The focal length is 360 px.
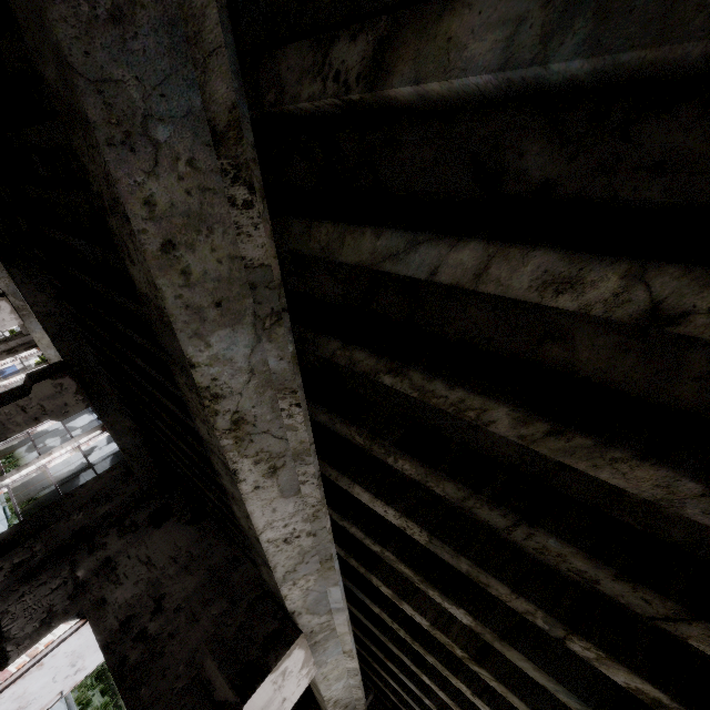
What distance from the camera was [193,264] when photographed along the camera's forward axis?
129 centimetres

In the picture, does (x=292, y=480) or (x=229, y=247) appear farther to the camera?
(x=292, y=480)

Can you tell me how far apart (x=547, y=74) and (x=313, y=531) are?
8.16 ft

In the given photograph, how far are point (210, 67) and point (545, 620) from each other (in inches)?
97.6

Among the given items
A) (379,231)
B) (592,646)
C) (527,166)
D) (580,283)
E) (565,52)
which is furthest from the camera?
(592,646)

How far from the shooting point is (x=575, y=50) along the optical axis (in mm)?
703

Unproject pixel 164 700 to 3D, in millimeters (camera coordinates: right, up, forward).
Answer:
(-1347, -2447, 2514)

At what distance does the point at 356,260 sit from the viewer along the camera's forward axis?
4.41 ft

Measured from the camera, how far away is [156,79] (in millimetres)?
1022

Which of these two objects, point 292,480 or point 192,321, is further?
point 292,480

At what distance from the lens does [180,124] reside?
109 centimetres

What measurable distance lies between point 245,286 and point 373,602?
117 inches

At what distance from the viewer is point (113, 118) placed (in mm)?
1018

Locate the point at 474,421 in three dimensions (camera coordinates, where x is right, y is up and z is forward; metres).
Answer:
(0.45, -0.25, 1.33)

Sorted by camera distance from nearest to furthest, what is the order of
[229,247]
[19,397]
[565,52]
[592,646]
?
[565,52] → [229,247] → [592,646] → [19,397]

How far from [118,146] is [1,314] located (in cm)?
1242

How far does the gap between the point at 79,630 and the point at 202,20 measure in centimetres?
879

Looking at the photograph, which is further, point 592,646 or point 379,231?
point 592,646

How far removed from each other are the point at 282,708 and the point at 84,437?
970cm

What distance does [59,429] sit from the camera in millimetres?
25328

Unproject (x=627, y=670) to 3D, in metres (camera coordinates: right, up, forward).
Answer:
(1.08, -1.25, 1.40)

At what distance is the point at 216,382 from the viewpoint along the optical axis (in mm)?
1545

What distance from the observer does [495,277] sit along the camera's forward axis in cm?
102
